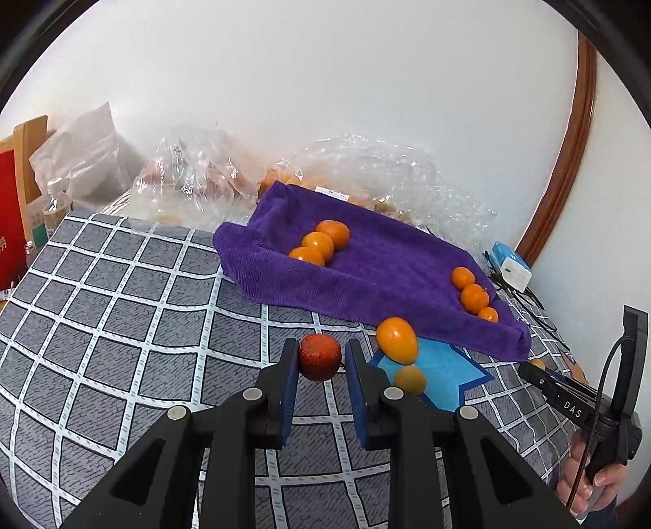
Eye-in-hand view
Q: If you measured straight from pixel (151, 121) to pixel (197, 416) with a ruler, what would you get?
(a) 37 centimetres
(b) 25 centimetres
(c) 57 centimetres
A: (c) 57 centimetres
Q: Please report the distance between the lens and pixel (151, 121).
(a) 35 centimetres
(b) 66 centimetres
A: (a) 35 centimetres
Q: Work out how far pixel (422, 447) is from the camera's viewpoint.
(a) 3 centimetres
(b) 5 centimetres
(c) 2 centimetres
(d) 1 centimetre
A: (b) 5 centimetres
Q: Compute the norm of the vector from pixel (254, 247) to pixel (289, 443).
(a) 22 centimetres
(b) 14 centimetres
A: (b) 14 centimetres
Q: Camera-to-pixel (197, 416) range?
(a) 3 centimetres
(b) 7 centimetres
A: (b) 7 centimetres
Q: Let me know the depth of pixel (289, 443).
(a) 69 centimetres
(b) 21 centimetres
(c) 12 centimetres
(d) 39 centimetres
A: (c) 12 centimetres
Q: Estimate the distance between the camera and pixel (254, 247).
(a) 40 centimetres
(b) 19 centimetres
A: (b) 19 centimetres
Q: Distance of pixel (126, 156) from the lens?
(a) 21 centimetres
(b) 38 centimetres
A: (b) 38 centimetres
